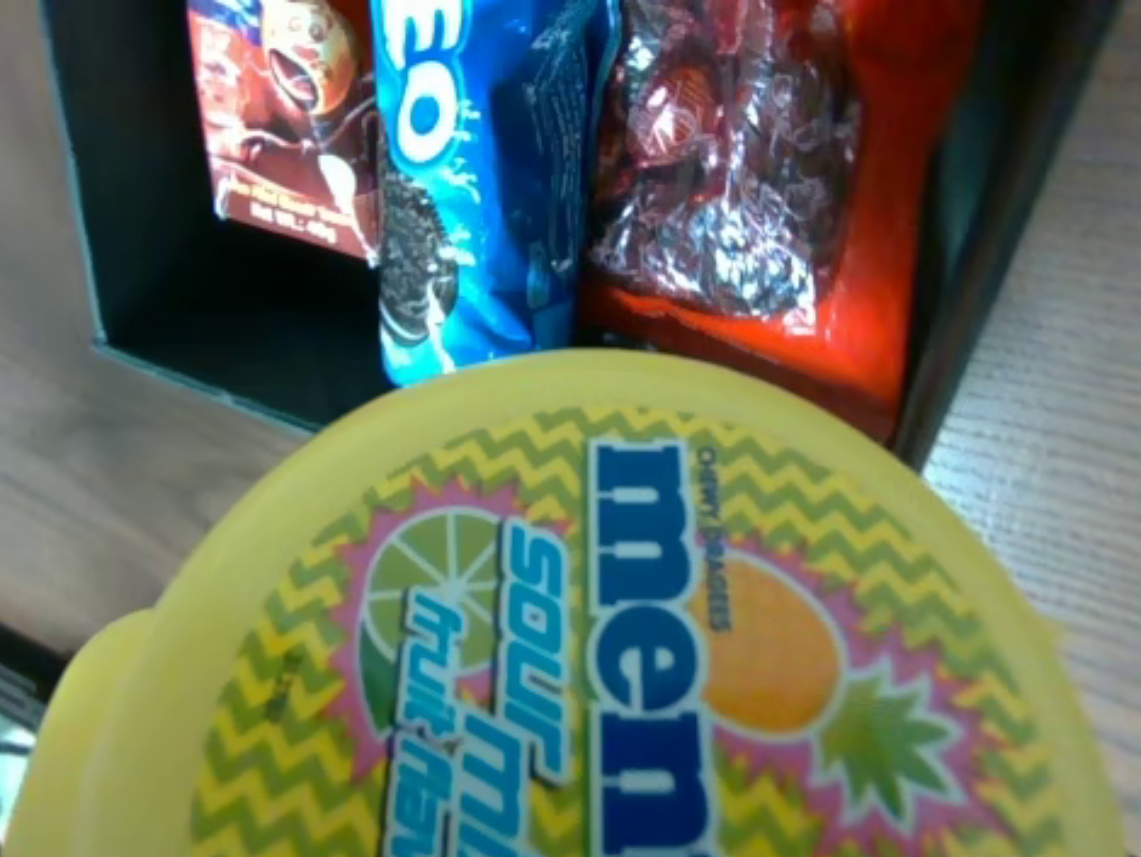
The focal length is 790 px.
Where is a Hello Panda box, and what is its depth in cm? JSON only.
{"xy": [280, 49], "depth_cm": 16.4}
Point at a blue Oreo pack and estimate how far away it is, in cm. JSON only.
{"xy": [491, 64], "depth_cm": 13.2}
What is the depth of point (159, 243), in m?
0.193
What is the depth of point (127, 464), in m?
0.359
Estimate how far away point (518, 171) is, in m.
0.144
